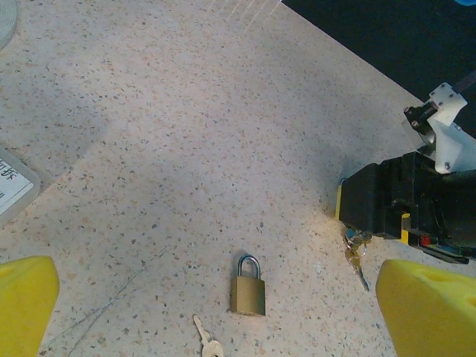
- How long is the small brass padlock at (247, 302), measured along its longest visible side in millimetres? No need to be exact.
- 44 mm
- Can you tell how far the silver key at (210, 344) is from the camera in millimetres? No need to be exact.
- 205 mm
